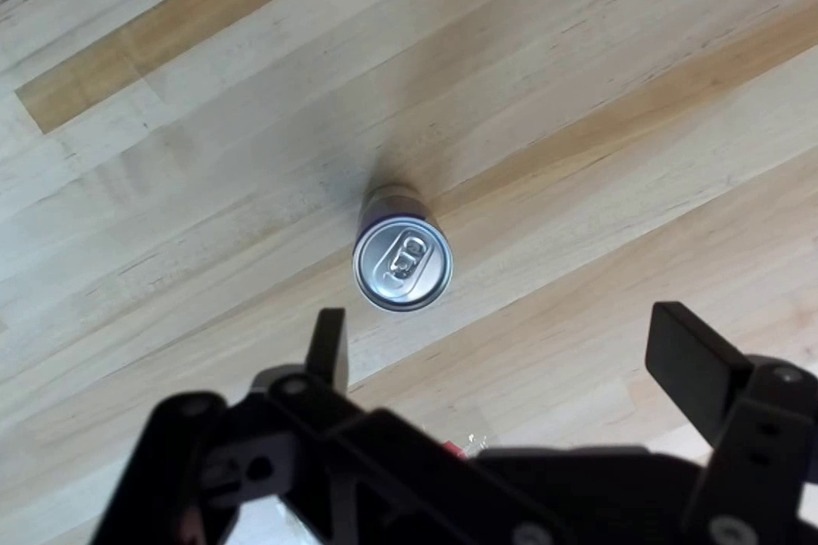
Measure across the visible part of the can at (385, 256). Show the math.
Actual size: about 4.8 cm
Edges: (355, 276), (436, 225)
Size in the image = sqrt((436 - 355)^2 + (276 - 225)^2) = 96 px
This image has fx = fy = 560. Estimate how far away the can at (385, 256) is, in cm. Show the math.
Depth = focal length * actual size / size in the image = 560 * 4.8 / 96 = 28.0 cm
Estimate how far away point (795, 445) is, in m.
0.089
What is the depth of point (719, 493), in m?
0.077
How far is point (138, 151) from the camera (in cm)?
39.6
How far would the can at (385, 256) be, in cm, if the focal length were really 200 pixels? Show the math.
Depth = focal length * actual size / size in the image = 200 * 4.8 / 96 = 10.0 cm
